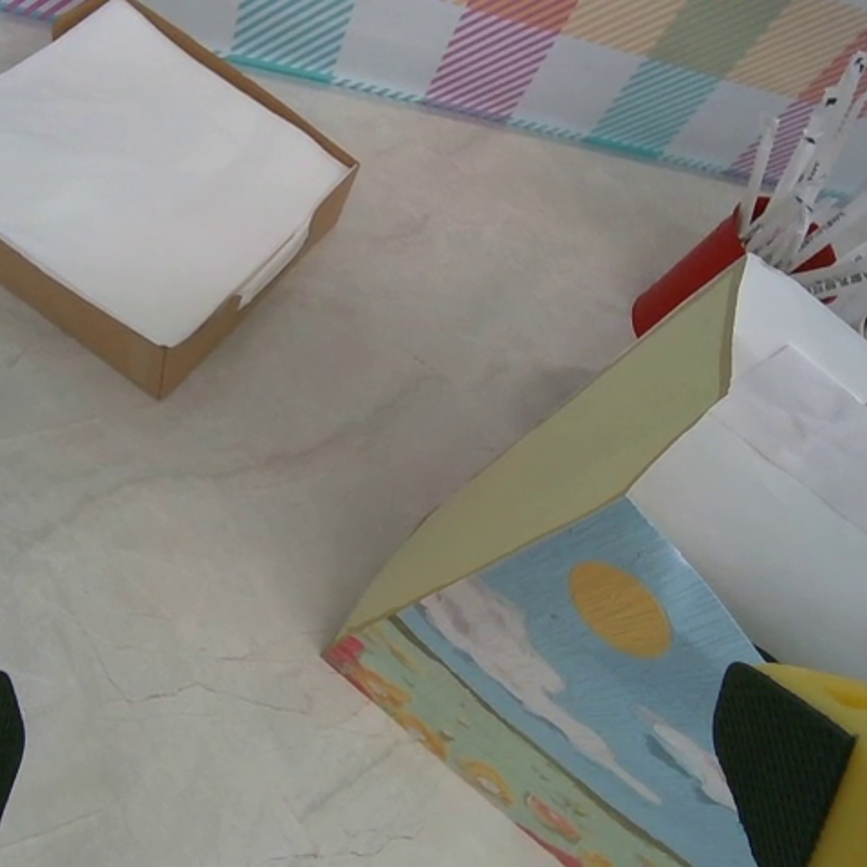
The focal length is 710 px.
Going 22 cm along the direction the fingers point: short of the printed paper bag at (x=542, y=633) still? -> No.
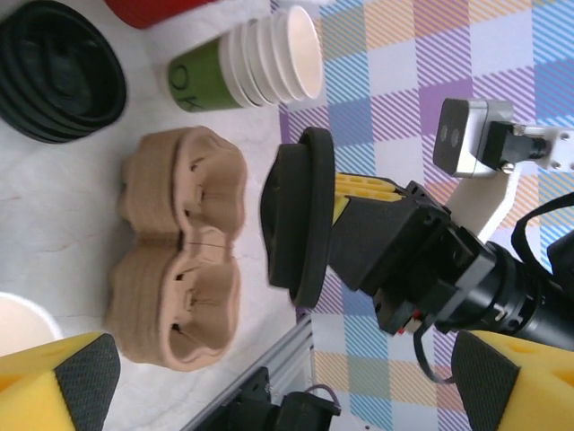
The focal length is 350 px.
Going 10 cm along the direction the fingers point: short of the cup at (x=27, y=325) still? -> No.
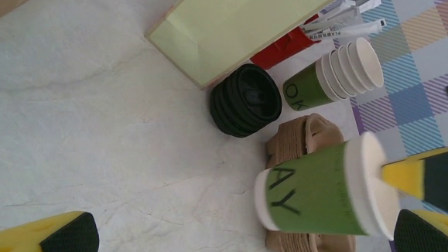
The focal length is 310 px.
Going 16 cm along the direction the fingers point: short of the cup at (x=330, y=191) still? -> No.
